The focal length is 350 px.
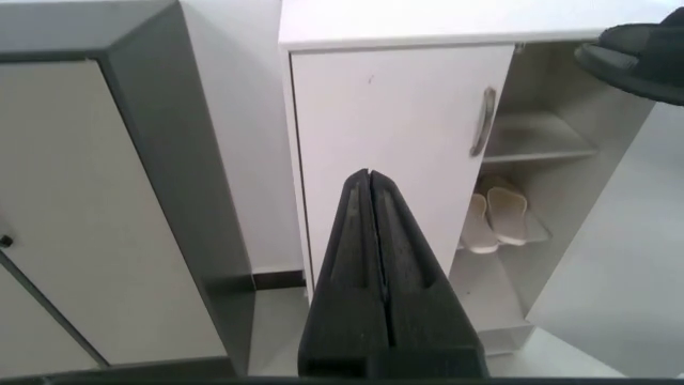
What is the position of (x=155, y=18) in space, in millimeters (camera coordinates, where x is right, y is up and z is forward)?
(-224, 215, 413)

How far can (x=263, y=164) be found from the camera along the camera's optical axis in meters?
0.695

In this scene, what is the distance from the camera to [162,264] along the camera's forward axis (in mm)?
485

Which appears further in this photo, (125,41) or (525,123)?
(525,123)

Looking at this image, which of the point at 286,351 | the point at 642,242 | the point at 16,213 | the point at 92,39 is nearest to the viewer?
the point at 92,39

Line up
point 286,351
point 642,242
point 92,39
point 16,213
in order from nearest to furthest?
1. point 92,39
2. point 16,213
3. point 642,242
4. point 286,351

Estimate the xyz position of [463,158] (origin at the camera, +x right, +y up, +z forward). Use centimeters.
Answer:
(14.7, 4.8, 42.4)

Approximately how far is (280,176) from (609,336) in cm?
66.7

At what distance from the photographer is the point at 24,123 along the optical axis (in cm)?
33.8

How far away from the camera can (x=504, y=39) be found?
0.336 m

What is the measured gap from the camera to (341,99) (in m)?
0.357

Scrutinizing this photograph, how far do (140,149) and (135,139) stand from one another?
0.039 ft

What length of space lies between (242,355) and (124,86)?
59.0cm

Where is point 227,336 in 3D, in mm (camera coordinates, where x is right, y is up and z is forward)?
(-211, -254, 638)

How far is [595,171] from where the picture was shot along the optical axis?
514 millimetres

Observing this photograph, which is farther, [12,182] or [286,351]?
[286,351]

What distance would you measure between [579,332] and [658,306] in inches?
5.72

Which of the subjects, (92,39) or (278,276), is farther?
(278,276)

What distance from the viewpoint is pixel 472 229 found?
24.65 inches

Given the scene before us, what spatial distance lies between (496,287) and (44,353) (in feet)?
2.839

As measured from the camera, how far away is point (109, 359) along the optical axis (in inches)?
24.61

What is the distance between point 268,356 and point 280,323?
0.084m

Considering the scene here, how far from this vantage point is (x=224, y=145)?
2.171 feet
